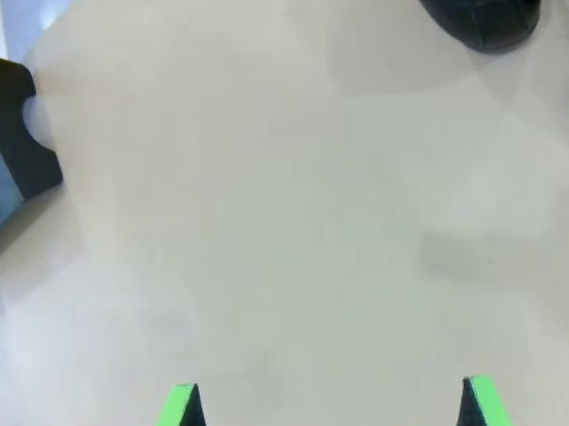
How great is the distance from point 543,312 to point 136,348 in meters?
0.38

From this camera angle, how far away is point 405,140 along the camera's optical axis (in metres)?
0.32

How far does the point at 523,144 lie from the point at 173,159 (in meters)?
0.28

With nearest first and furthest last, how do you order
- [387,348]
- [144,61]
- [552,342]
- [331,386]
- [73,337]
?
[552,342] < [387,348] < [331,386] < [144,61] < [73,337]

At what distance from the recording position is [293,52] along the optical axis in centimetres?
35.2

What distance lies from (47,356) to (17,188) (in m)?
0.24

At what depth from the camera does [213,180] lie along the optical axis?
395 mm

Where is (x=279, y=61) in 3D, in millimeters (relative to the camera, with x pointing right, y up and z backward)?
(-5, 116, -358)

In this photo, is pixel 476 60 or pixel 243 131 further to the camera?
pixel 243 131

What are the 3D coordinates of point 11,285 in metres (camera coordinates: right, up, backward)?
(-0.367, -0.089, -0.571)

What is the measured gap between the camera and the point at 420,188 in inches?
12.46

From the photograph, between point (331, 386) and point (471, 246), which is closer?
point (471, 246)

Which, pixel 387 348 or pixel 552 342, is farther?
pixel 387 348

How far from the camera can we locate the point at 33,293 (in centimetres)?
54.3

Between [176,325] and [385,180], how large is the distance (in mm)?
236

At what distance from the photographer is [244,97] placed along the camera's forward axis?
0.38m

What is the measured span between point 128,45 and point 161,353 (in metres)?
0.30

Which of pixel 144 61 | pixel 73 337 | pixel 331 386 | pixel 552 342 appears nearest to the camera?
pixel 552 342

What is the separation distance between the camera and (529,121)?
27.8 centimetres

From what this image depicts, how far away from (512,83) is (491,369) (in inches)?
7.70

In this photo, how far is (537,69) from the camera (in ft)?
0.89

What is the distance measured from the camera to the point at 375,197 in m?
0.33

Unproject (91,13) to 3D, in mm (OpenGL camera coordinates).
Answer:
(-205, 212, -455)
